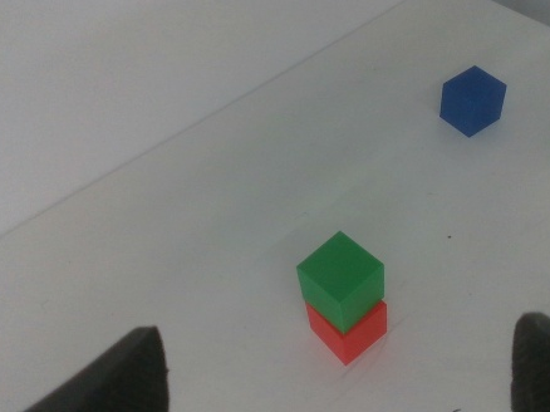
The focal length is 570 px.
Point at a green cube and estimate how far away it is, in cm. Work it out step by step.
Position in the image: (342, 278)
Endpoints: (314, 308), (369, 253)
Span in the image = sqrt((369 - 314)^2 + (308 - 253)^2) = 78 px
Real span: about 6.7 cm
Depth = focal length * real span / span in the image = 570 * 6.7 / 78 = 49.0 cm
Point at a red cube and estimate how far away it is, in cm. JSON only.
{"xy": [349, 332], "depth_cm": 48.4}
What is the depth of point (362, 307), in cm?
47.4
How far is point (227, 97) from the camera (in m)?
0.754
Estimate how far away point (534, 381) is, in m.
0.108
